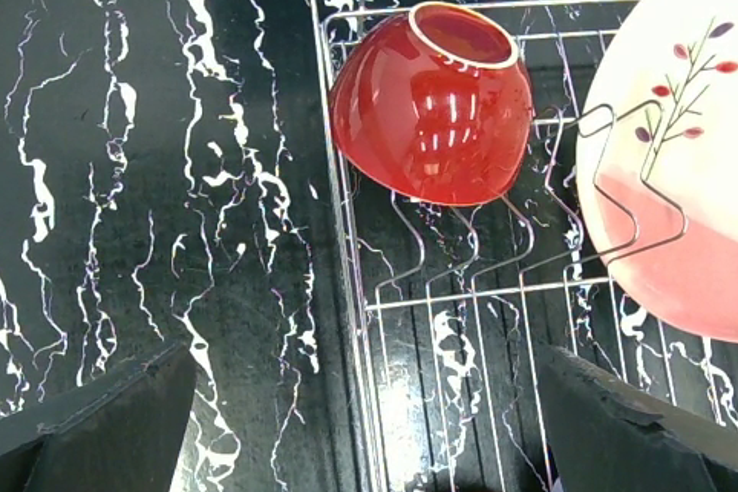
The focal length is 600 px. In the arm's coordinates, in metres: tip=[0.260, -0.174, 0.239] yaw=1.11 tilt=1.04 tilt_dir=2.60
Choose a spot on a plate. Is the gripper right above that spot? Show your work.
Plate: pixel (729, 77)
Going straight down, the gripper lands at: (320, 374)
Error right in the image: about 0.203 m
Error up in the image: about 0.152 m
Image right, in the arm's axes = (cos(yaw), sin(yaw)) = (cos(1.11), sin(1.11)) = (0.445, 0.896)
Image up, in the arm's axes = (-sin(yaw), cos(yaw)) = (-0.896, 0.445)
Move = error right * image right + error up * image up = 0.203 * (0.445, 0.896) + 0.152 * (-0.896, 0.445) = (-0.046, 0.250) m
Goal = tip + move = (0.260, -0.174) + (-0.046, 0.250) = (0.214, 0.076) m
Length of the move = sqrt((-0.046)^2 + 0.250^2) = 0.254 m
Lined up (within 0.02 m)? 0.254 >= 0.02, so no
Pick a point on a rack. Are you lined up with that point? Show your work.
Rack: pixel (453, 291)
Going straight down, the gripper lands at: (320, 374)
Error right in the image: about 0.086 m
Error up in the image: about 0.054 m
Image right, in the arm's axes = (cos(yaw), sin(yaw)) = (cos(1.11), sin(1.11)) = (0.445, 0.896)
Image up, in the arm's axes = (-sin(yaw), cos(yaw)) = (-0.896, 0.445)
Move = error right * image right + error up * image up = 0.086 * (0.445, 0.896) + 0.054 * (-0.896, 0.445) = (-0.010, 0.101) m
Goal = tip + move = (0.260, -0.174) + (-0.010, 0.101) = (0.250, -0.073) m
Length of the move = sqrt((-0.010)^2 + 0.101^2) = 0.101 m
Lined up (within 0.02 m)? 0.101 >= 0.02, so no
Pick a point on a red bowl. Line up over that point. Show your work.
Red bowl: pixel (432, 106)
Going straight down, the gripper lands at: (320, 374)
Error right in the image: about 0.044 m
Error up in the image: about 0.123 m
Image right, in the arm's axes = (cos(yaw), sin(yaw)) = (cos(1.11), sin(1.11)) = (0.445, 0.896)
Image up, in the arm's axes = (-sin(yaw), cos(yaw)) = (-0.896, 0.445)
Move = error right * image right + error up * image up = 0.044 * (0.445, 0.896) + 0.123 * (-0.896, 0.445) = (-0.091, 0.094) m
Goal = tip + move = (0.260, -0.174) + (-0.091, 0.094) = (0.169, -0.080) m
Length of the move = sqrt((-0.091)^2 + 0.094^2) = 0.131 m
Lined up already (within 0.02 m)? 0.131 >= 0.02, so no
